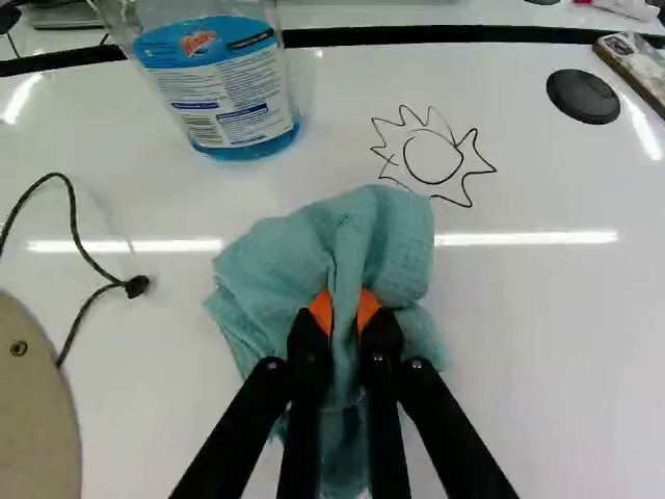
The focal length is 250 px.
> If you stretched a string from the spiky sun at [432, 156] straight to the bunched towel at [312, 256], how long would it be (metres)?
0.186 metres.
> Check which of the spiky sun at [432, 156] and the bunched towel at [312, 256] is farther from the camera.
The spiky sun.
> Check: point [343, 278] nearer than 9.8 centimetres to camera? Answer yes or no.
No.
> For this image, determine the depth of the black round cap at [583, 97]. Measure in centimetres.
28.2 centimetres.
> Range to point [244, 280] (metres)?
0.170 metres.
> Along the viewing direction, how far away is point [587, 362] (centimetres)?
19.6 centimetres.
